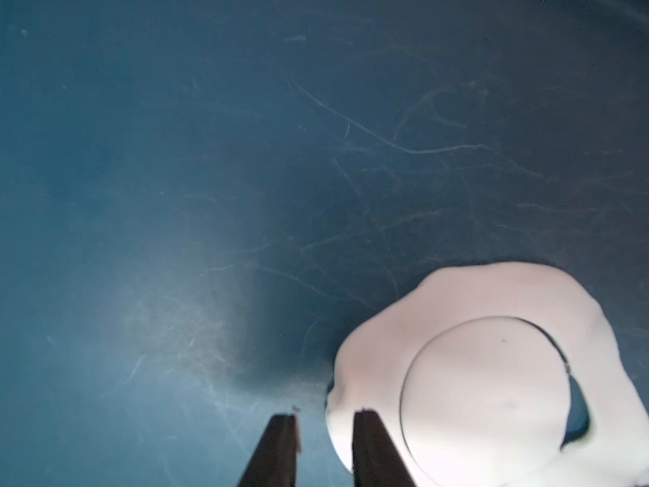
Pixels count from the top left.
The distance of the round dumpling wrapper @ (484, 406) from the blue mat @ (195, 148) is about 5.2 inches.
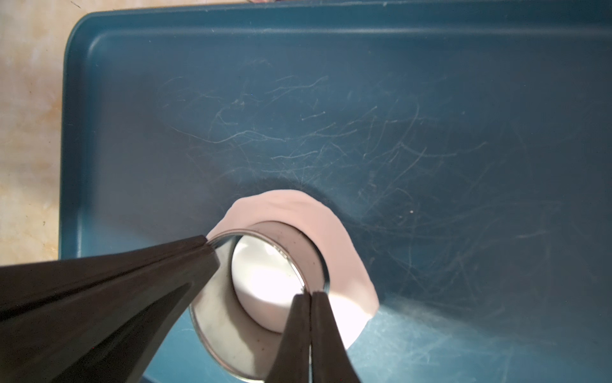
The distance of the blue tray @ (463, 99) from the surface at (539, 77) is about 1.1 inches.
